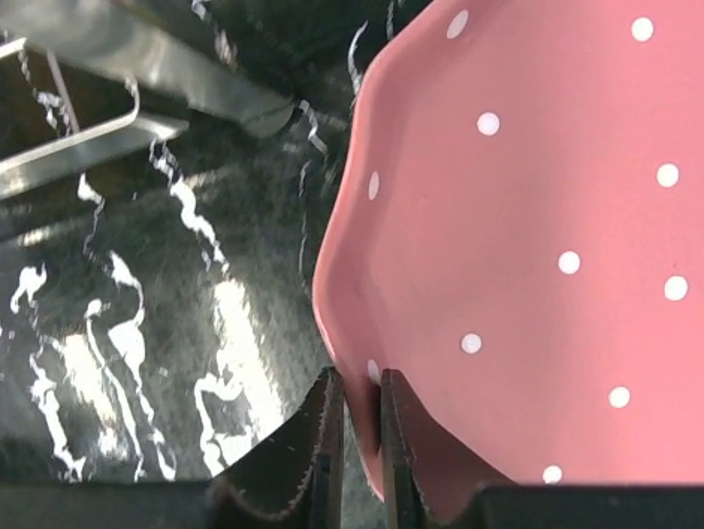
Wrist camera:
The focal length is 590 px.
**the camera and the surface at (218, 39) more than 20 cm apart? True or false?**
False

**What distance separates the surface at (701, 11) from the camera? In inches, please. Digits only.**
6.3

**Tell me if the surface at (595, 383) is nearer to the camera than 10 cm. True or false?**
False

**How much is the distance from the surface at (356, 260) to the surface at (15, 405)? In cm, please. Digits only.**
18.8

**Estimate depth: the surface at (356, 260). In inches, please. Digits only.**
6.0

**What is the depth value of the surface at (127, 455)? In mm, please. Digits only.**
246

